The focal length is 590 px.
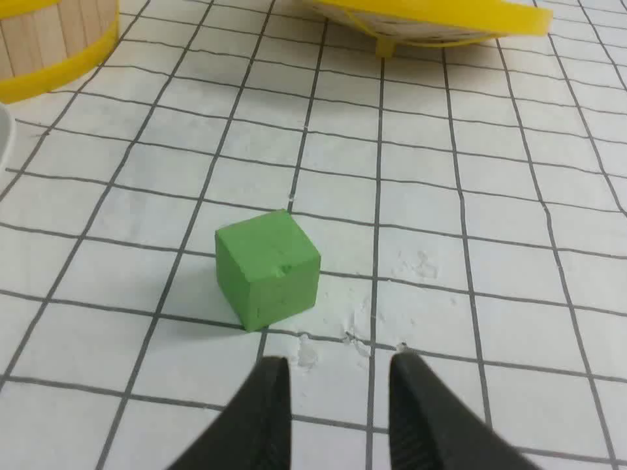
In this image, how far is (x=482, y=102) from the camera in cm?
42.5

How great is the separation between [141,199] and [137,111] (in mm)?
85

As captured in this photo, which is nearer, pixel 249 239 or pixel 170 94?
pixel 249 239

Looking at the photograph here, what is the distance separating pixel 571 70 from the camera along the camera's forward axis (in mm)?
476

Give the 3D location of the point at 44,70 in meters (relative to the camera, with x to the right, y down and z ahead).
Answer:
(-0.166, -0.102, 0.370)

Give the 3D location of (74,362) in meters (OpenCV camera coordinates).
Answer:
(-0.098, 0.052, 0.243)

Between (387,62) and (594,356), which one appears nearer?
(594,356)

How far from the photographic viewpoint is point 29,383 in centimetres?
23.4

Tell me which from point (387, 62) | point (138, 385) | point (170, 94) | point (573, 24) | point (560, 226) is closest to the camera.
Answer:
point (138, 385)

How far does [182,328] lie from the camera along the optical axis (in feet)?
0.85

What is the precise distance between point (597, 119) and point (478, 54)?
0.355ft

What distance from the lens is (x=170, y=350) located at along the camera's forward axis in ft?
0.82

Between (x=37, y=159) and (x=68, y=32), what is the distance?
3.67 inches

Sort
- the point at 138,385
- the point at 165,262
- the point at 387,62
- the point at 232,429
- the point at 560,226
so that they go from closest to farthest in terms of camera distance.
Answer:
the point at 232,429 < the point at 138,385 < the point at 165,262 < the point at 560,226 < the point at 387,62

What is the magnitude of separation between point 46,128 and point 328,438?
0.818 ft

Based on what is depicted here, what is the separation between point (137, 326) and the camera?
258 mm

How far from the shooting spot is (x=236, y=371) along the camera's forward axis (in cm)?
24.6

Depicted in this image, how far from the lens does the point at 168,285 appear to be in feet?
0.91

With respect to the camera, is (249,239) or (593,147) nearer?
(249,239)

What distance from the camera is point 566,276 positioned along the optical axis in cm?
30.6

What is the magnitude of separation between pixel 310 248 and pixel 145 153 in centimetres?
14.2

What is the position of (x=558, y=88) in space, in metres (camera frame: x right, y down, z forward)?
(0.185, -0.111, 0.451)

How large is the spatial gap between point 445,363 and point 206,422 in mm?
105
